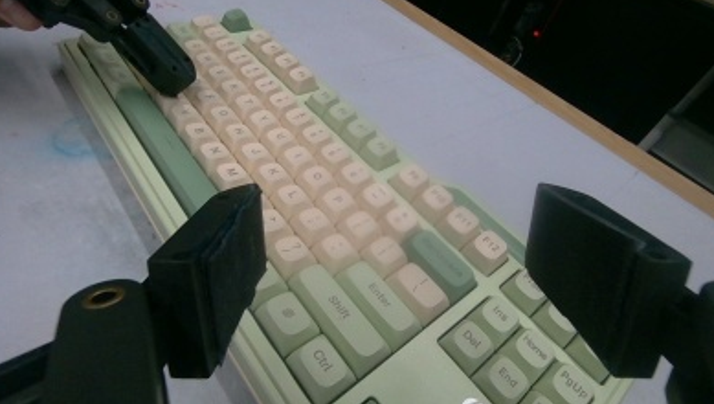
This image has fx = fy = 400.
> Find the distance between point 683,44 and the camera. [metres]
1.287 m.
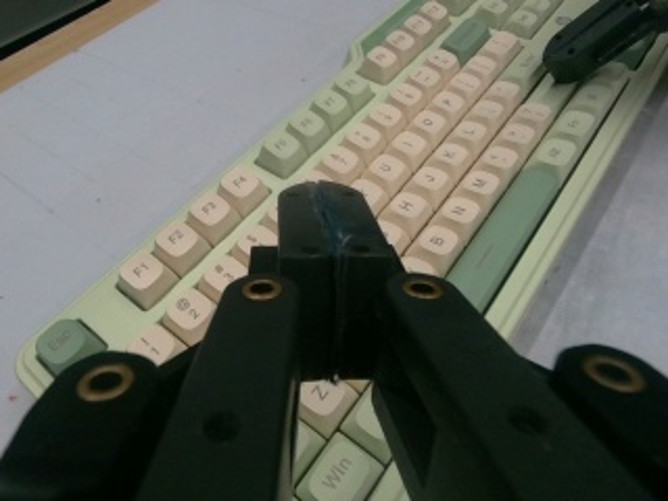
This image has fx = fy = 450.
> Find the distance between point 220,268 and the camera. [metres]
0.172 m.
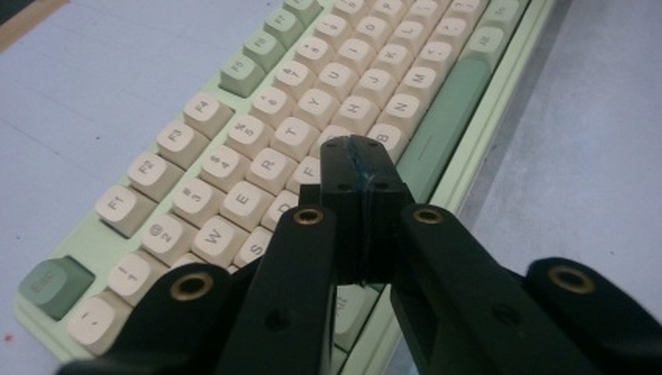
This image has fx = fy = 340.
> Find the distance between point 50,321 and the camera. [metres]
0.130 m.
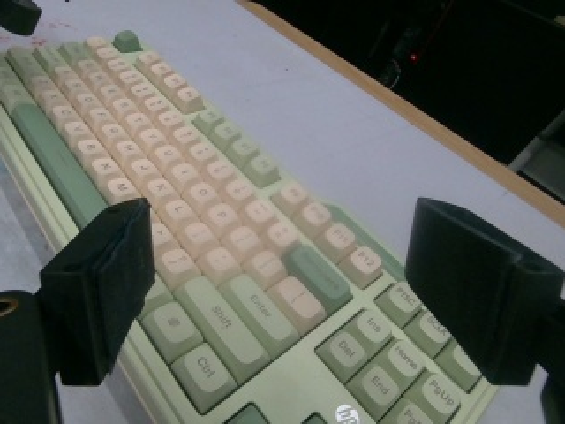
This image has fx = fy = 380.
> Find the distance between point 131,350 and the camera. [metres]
0.152 m.
